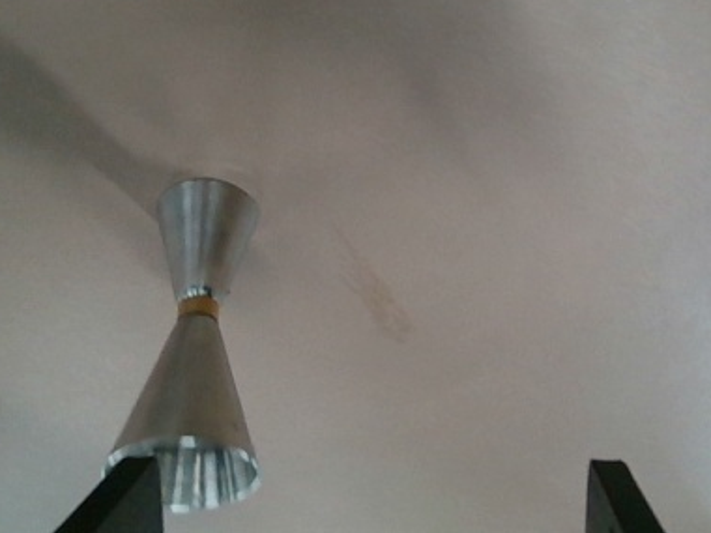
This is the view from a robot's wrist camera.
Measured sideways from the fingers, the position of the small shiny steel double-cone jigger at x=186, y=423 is 5.9 centimeters left.
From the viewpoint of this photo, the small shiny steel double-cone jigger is 21.5 centimeters away.
